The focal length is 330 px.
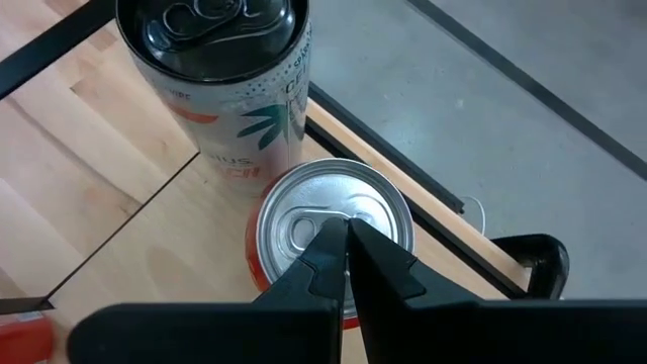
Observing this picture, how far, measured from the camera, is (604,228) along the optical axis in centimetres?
117.8

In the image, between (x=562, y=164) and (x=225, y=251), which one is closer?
(x=225, y=251)

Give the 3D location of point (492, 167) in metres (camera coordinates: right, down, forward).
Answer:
(0.632, -0.045, 1.204)

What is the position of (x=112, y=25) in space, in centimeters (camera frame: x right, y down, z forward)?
(-20.2, -14.9, 31.5)

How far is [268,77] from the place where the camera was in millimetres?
91

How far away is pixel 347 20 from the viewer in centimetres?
133.3

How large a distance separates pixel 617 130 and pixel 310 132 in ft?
5.25

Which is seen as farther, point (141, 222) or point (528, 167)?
point (528, 167)

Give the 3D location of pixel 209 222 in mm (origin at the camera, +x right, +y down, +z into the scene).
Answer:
(-77, 30, 227)

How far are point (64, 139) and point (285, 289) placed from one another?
1.022 feet

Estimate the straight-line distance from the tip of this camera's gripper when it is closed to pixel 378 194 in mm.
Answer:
18

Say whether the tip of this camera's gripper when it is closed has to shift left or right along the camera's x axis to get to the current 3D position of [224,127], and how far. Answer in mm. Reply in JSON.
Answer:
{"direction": "left", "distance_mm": 42}

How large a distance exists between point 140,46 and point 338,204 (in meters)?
0.08

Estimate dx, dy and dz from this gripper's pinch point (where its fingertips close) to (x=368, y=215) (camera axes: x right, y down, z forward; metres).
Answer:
(0.006, -0.006, 0.004)

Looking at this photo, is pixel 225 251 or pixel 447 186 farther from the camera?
pixel 447 186

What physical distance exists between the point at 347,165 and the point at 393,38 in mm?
1364

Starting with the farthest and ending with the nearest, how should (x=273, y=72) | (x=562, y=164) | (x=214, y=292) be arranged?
(x=562, y=164)
(x=214, y=292)
(x=273, y=72)

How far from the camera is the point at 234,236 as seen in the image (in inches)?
8.89

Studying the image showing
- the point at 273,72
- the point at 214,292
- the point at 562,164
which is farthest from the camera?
the point at 562,164

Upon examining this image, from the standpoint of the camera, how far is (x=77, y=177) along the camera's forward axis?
272 millimetres

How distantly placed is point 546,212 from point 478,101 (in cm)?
48.0

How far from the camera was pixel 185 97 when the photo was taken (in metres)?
0.09

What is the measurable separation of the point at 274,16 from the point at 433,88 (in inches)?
51.33

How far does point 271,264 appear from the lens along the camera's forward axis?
106 millimetres

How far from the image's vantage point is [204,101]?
94mm

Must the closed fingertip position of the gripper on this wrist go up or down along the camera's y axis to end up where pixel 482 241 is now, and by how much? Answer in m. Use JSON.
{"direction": "down", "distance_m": 0.034}

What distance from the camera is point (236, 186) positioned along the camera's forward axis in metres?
0.19
